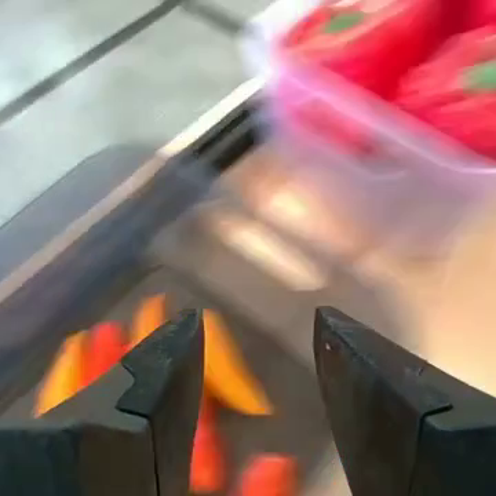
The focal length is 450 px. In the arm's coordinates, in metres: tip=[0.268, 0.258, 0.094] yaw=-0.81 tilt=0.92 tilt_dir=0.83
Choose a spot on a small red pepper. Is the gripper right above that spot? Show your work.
Small red pepper: pixel (491, 90)
Going straight down, the gripper lands at: (270, 419)
Offset right in the image ≈ 0.095 m
Offset up in the image ≈ 0.107 m
Image right, in the arm's axes = (cos(yaw), sin(yaw)) = (cos(-0.81), sin(-0.81)) = (0.689, -0.724)
Image up, in the arm's axes = (-sin(yaw), cos(yaw)) = (0.724, 0.689)
Move = offset right × image right + offset up × image up = 0.095 × (0.689, -0.724) + 0.107 × (0.724, 0.689) = (0.143, 0.005) m
Goal = tip + move = (0.268, 0.258) + (0.143, 0.005) = (0.411, 0.263) m
Length of the move = √(0.143² + 0.005²) = 0.143 m
Lined up (within 0.02 m)? 0.143 ≥ 0.02, so no
